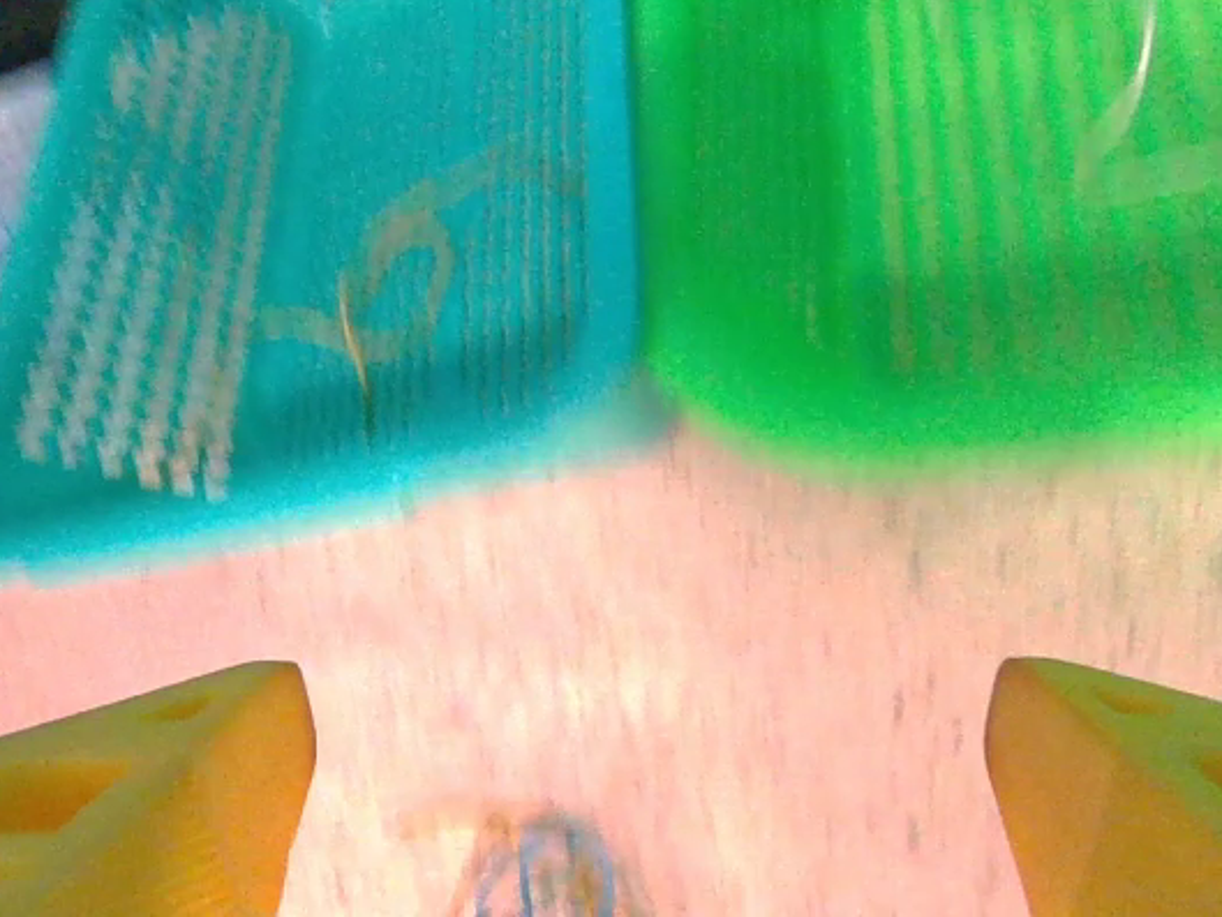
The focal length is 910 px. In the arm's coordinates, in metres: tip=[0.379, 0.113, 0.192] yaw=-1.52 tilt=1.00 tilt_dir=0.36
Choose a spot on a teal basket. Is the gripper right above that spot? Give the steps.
Teal basket: pixel (319, 280)
Spot straight below the gripper: (935, 780)
Gap right in the image: about -0.236 m
Gap up in the image: about 0.212 m
Image right, in the arm's axes = (cos(yaw), sin(yaw)) = (cos(-1.52), sin(-1.52)) = (0.051, -0.999)
Image up, in the arm's axes = (-sin(yaw), cos(yaw)) = (0.999, 0.051)
Move = gap right * image right + gap up * image up = -0.236 * (0.051, -0.999) + 0.212 * (0.999, 0.051) = (0.200, 0.247) m
New position = tip + move = (0.379, 0.113) + (0.200, 0.247) = (0.579, 0.360) m
Distance to move = sqrt(0.200^2 + 0.247^2) = 0.318 m
Lined up (within 0.02 m)? 0.318 >= 0.02, so no
